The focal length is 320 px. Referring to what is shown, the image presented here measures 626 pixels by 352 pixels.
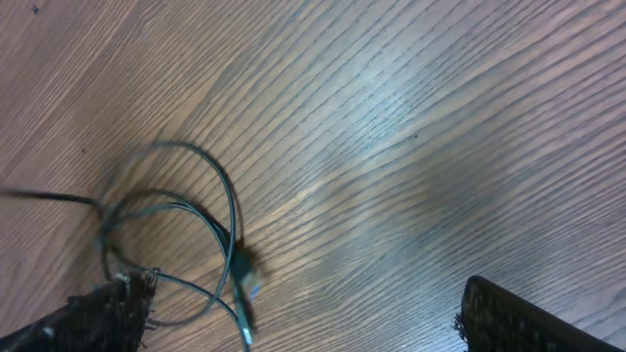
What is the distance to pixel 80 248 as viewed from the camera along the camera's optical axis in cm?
32.9

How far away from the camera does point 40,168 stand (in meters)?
0.334

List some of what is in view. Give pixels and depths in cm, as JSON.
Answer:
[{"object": "plug", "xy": [241, 269], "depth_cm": 27.5}]

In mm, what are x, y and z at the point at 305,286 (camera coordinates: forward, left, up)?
(259, 4, -91)

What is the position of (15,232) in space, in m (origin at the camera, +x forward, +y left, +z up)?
(0.356, 0.334, -0.065)

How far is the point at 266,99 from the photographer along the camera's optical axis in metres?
0.253

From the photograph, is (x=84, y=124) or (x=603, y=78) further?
(x=84, y=124)

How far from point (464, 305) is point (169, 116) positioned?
0.269m

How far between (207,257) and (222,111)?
130mm

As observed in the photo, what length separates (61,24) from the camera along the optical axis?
1.007 ft

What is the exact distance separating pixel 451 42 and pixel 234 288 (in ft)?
0.846

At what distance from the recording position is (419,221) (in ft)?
0.749

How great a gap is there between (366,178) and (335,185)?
2.4 centimetres

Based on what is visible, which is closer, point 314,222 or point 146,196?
point 314,222

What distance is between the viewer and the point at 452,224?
222mm

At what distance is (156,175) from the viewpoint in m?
0.291

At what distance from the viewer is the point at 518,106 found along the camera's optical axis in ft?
0.667

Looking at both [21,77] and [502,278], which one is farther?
[21,77]
